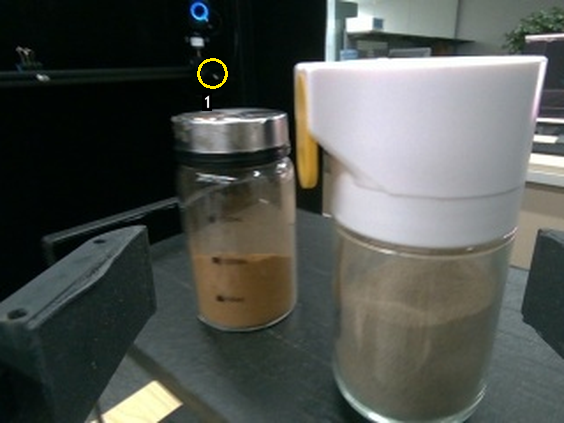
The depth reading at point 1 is 4.6 feet.
